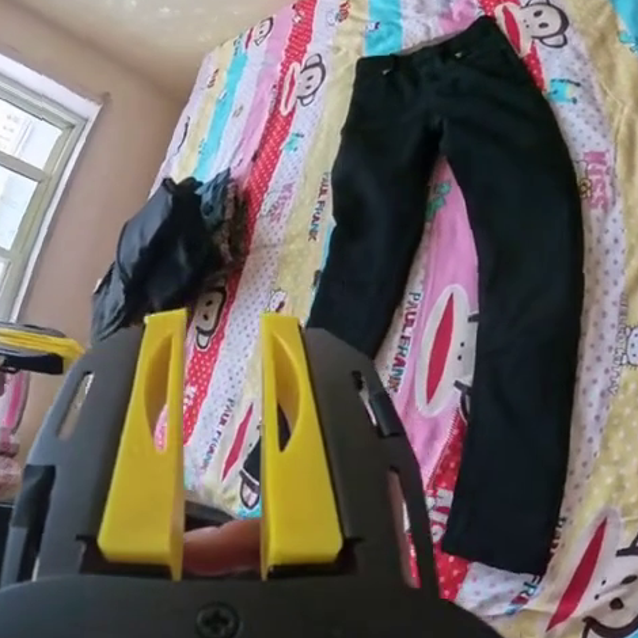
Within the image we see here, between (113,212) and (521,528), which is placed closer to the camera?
(521,528)

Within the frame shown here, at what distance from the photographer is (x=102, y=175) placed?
1634 millimetres

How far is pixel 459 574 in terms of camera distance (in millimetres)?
461

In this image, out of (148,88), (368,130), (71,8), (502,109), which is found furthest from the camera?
(148,88)

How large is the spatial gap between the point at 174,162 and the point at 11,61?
108.3 centimetres

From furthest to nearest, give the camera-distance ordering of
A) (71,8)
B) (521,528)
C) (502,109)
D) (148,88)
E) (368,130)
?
(148,88) > (71,8) > (368,130) > (502,109) > (521,528)

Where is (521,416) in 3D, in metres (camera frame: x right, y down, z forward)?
(0.288, 0.128, 0.494)

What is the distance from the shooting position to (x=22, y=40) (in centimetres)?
117.7

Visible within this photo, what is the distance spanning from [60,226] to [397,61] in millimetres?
1604

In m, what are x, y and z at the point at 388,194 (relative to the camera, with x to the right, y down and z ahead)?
(0.140, -0.233, 0.712)

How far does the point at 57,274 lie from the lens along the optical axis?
1.513 metres

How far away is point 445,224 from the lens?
0.674m

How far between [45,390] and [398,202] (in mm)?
1766

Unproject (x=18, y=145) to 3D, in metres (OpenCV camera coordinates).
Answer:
(-1.547, -0.975, 1.462)

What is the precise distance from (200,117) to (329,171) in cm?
88.6

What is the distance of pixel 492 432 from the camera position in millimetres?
512

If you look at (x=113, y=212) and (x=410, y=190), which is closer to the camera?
(x=410, y=190)

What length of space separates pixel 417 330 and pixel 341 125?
0.580 meters

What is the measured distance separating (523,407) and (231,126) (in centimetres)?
124.9

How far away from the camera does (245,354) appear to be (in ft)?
2.808

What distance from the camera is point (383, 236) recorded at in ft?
2.328

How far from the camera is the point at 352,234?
749mm

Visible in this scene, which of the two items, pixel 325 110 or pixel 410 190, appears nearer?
pixel 410 190
